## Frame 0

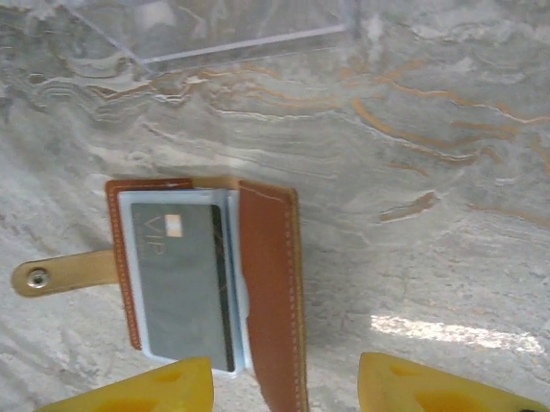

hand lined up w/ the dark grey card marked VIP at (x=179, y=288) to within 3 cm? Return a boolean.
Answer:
false
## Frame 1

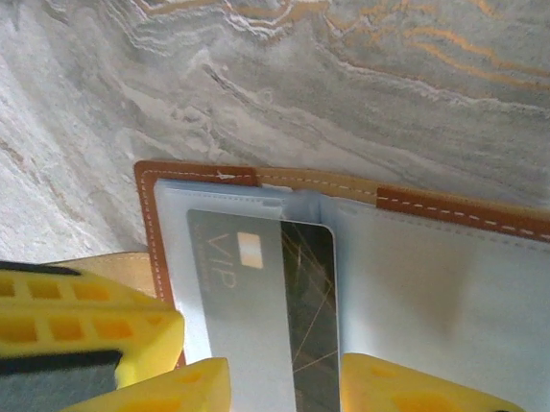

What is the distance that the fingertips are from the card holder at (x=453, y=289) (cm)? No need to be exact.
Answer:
~5 cm
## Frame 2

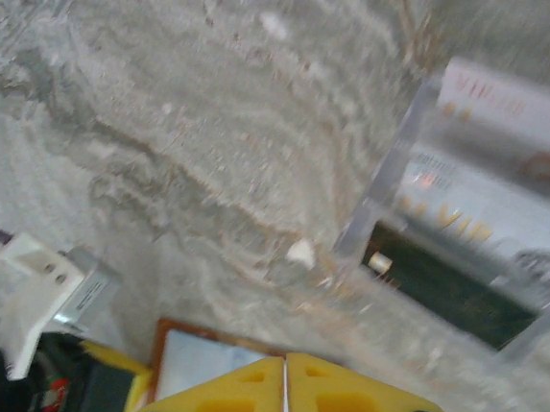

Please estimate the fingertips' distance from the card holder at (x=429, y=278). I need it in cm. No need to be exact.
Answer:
~13 cm
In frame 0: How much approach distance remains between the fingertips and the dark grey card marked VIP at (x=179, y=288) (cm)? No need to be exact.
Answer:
~9 cm
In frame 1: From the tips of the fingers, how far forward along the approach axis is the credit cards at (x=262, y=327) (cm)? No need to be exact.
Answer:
~3 cm
